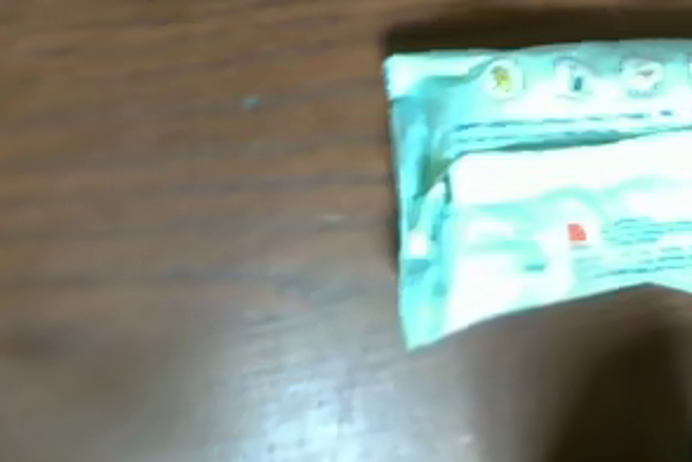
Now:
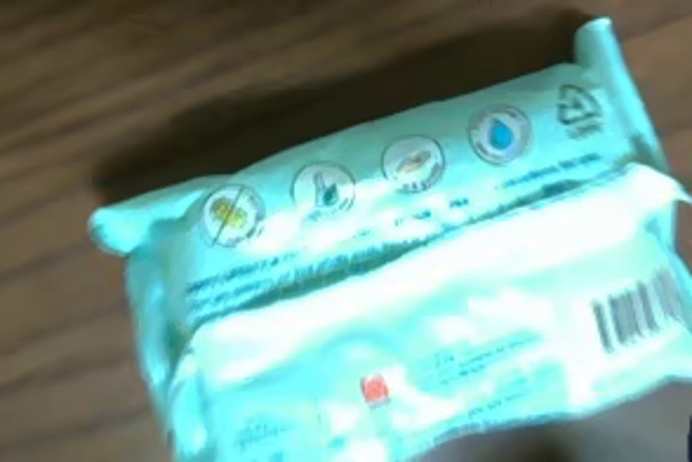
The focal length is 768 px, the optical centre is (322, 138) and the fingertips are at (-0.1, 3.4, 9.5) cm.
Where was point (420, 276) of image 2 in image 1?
[629, 159]
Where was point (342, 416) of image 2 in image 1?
[549, 248]
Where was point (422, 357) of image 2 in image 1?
[616, 219]
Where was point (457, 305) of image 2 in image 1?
[650, 187]
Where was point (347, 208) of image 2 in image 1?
[587, 96]
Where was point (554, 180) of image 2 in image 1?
out of view
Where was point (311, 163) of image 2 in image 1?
[566, 58]
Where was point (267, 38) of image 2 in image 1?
out of view
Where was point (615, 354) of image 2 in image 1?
out of view
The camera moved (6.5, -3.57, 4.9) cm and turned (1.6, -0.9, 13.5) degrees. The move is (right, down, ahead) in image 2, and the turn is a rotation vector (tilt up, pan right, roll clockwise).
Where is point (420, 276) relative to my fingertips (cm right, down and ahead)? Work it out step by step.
Same point in image 1: (629, 159)
Lens distortion: small
Without the rotation = (629, 159) rotated by (-1.6, 0.9, -13.5) degrees = (642, 106)
Disparity in x = 642 − 420 = 222 px
Pixels from centre = 642 − 322 = 320 px
Depth = (focal length × move right − pixels from centre × move ahead) / disparity = (768 × 6.5 − 320 × 4.9) / 222 = (4992 − 1568) / 222 = 3424 / 222 = 15.4 cm
Right of the camera = (x − centre x) × depth / focal length = (420 − 322) × 15.4 / 768 = 2.0 cm
Down from the camera = (y − centre y) × depth / focal length = (276 − 138) × 15.4 / 768 = 2.8 cm
Offset = (right, down, depth) − fingertips = (2.0, 2.8, 15.4) − (-0.1, 3.4, 9.5) = (2.1, -0.6, 5.9) cm
Between the fingers? no
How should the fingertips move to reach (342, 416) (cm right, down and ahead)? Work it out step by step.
Same point in image 1: (549, 248)
Lens distortion: small
Without the rotation = (549, 248) rotated by (-1.6, 0.9, -13.5) degrees = (585, 212)
Disparity in x = 585 − 342 = 243 px
Pixels from centre = 585 − 322 = 263 px
Depth = (focal length × move right − pixels from centre × move ahead) / disparity = (768 × 6.5 − 263 × 4.9) / 243 = (4992 − 1288.7) / 243 = 3703.3 / 243 = 15.2 cm
Right of the camera = (x − centre x) × depth / focal length = (342 − 322) × 15.2 / 768 = 0.4 cm
Down from the camera = (y − centre y) × depth / focal length = (416 − 138) × 15.2 / 768 = 5.5 cm
Offset = (right, down, depth) − fingertips = (0.4, 5.5, 15.2) − (-0.1, 3.4, 9.5) = (0.5, 2.1, 5.7) cm
Between the fingers? no
